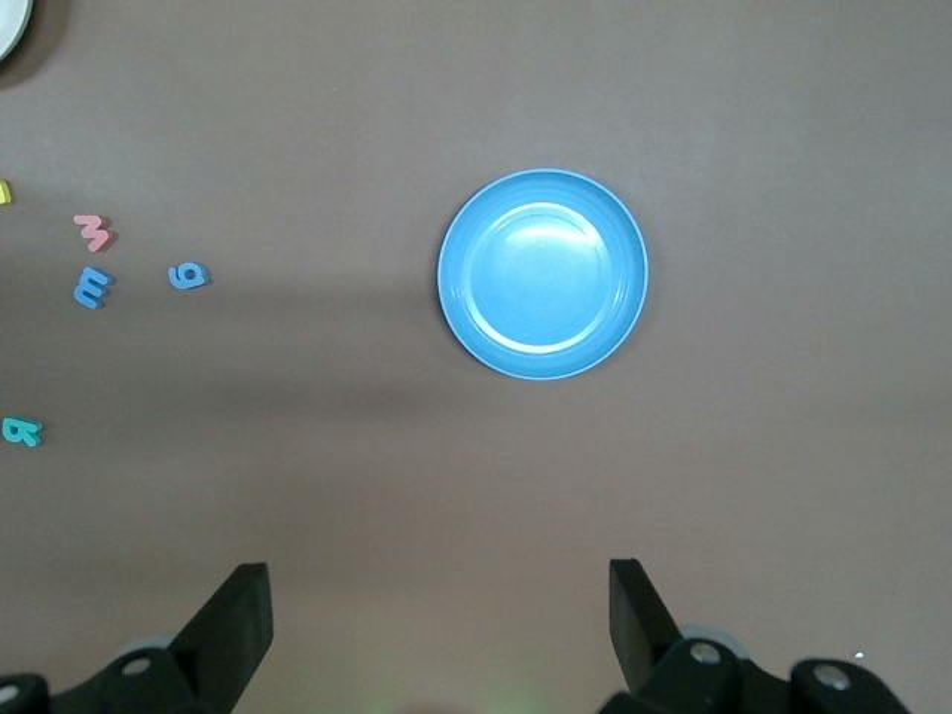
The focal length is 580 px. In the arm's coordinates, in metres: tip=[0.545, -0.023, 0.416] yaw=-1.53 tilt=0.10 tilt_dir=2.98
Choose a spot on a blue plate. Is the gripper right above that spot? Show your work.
Blue plate: at (543, 259)
Where the gripper would land: (472, 331)
Offset right in the picture: about 0.070 m
Offset up in the picture: about 0.067 m
Picture right, in the arm's axes = (cos(yaw), sin(yaw)) = (cos(-1.53), sin(-1.53)) = (0.041, -0.999)
Picture up, in the arm's axes = (-sin(yaw), cos(yaw)) = (0.999, 0.041)
Move = offset right * picture right + offset up * picture up = 0.070 * (0.041, -0.999) + 0.067 * (0.999, 0.041) = (0.070, -0.067) m
Target = tip + move = (0.545, -0.023) + (0.070, -0.067) = (0.615, -0.090) m
Distance to move = sqrt(0.070^2 + (-0.067)^2) = 0.097 m
Lined up (within 0.02 m)? 0.097 >= 0.02, so no
